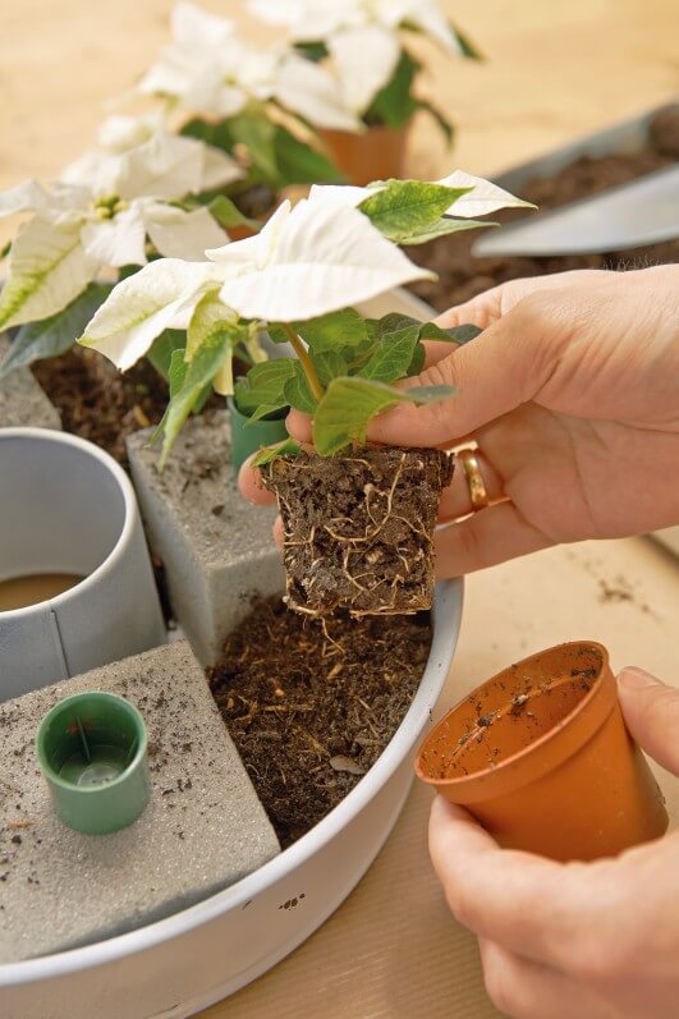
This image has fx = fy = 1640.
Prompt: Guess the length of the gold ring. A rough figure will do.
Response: 23 mm

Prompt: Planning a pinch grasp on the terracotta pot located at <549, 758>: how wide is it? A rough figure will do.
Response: 68 mm

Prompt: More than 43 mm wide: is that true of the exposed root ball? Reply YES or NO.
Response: YES

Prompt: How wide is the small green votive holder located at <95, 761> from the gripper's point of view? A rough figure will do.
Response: 33 mm

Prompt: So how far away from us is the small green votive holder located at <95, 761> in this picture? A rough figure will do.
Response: 536 mm

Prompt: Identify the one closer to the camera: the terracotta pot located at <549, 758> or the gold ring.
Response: The terracotta pot

